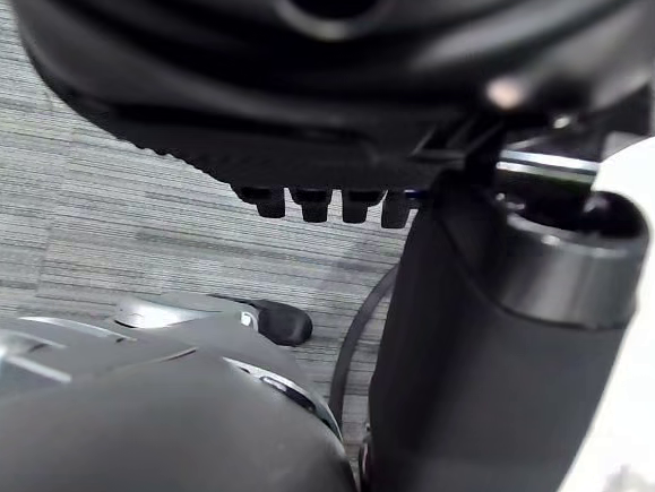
<question>depth from camera for pixel column 261, row 402
a: 11.7 centimeters b: 5.7 centimeters</question>
<answer>a</answer>
<question>Estimate how far from the lens pixel column 541, row 70 is.
a: 4.5 centimeters b: 2.7 centimeters</question>
<answer>a</answer>
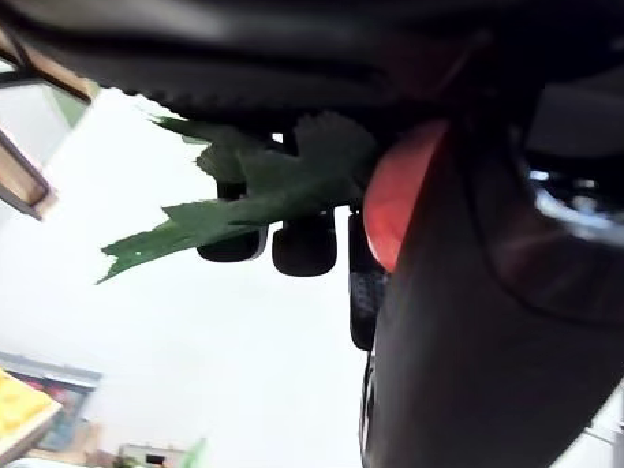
<question>depth from camera for pixel column 372, row 168
a: 16.5 centimeters b: 2.7 centimeters c: 9.0 centimeters d: 4.9 centimeters</question>
<answer>c</answer>
<question>Estimate how far from the lens pixel column 281, row 146 is.
a: 15.3 centimeters b: 22.6 centimeters c: 10.4 centimeters d: 7.1 centimeters</question>
<answer>c</answer>
